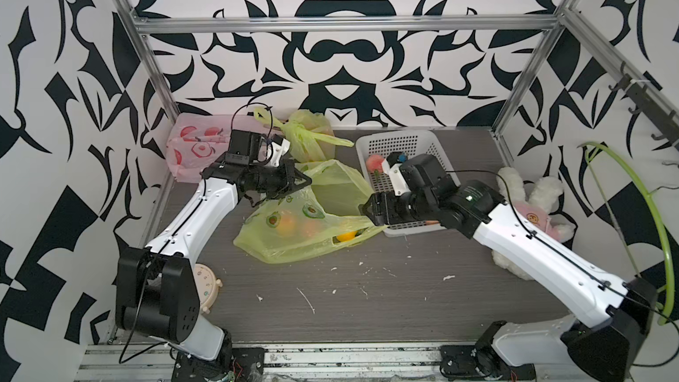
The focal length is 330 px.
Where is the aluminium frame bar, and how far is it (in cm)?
(292, 24), 95.9 cm
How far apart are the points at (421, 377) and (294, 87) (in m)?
0.894
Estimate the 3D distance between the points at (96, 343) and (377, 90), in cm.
106.4
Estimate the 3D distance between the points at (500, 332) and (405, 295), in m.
0.251
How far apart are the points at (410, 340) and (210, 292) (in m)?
0.496
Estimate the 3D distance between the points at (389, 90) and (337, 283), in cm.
65.9
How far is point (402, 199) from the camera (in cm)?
65.3
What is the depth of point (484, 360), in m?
0.667
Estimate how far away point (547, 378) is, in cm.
73.6
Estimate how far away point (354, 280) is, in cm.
87.8
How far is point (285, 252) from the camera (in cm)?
85.2
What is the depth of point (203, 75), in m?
1.089
